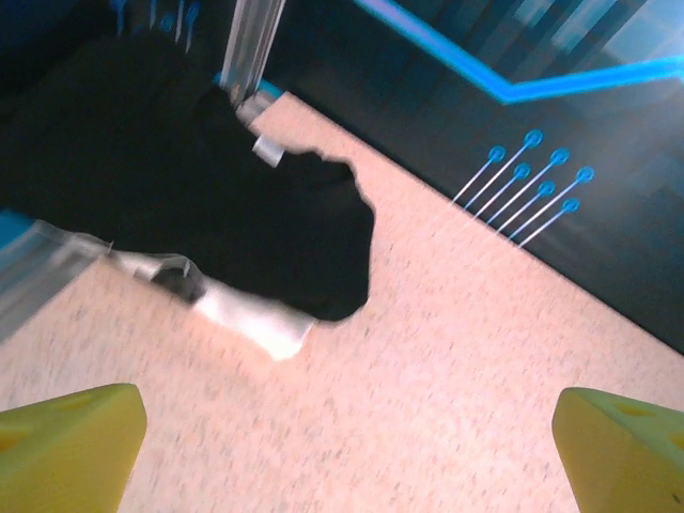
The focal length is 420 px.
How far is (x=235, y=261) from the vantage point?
28.7 cm

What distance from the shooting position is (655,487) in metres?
0.06

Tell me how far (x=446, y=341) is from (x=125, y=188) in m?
0.31

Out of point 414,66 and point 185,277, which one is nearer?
point 185,277

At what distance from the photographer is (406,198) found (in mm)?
514

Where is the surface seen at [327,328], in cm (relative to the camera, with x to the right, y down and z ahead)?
(-1.3, 6.4, 37.0)

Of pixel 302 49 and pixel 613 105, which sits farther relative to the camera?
pixel 302 49

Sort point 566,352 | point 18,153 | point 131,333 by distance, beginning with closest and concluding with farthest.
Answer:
point 18,153, point 131,333, point 566,352

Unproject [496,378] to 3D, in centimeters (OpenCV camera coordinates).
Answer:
(15.6, 12.4, 41.7)

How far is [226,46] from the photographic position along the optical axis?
19.04 inches

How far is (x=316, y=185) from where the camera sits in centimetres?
36.1

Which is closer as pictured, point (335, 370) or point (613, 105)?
point (335, 370)

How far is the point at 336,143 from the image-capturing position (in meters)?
0.52

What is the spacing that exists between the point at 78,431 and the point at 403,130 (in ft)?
1.64

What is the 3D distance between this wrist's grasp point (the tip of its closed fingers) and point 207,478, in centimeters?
22.9

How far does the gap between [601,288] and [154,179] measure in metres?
0.56

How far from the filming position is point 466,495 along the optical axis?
1.109 feet

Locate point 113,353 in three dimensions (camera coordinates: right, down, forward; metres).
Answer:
(-0.159, 0.068, 0.289)

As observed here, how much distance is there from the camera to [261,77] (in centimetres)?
53.8

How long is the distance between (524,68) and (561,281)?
0.28 meters

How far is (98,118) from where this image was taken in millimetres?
273

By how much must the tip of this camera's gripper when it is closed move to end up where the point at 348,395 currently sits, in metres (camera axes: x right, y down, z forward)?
(0.005, 0.081, 0.250)

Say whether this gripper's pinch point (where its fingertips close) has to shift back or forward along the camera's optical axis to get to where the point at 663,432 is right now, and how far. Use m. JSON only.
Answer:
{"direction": "back", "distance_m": 0.024}

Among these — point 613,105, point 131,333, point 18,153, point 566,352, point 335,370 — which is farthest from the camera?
point 566,352

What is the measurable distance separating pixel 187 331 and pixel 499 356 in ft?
1.02

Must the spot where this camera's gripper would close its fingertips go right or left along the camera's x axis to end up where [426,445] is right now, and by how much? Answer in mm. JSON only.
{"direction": "right", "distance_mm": 70}

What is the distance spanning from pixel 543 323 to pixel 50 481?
0.52 m
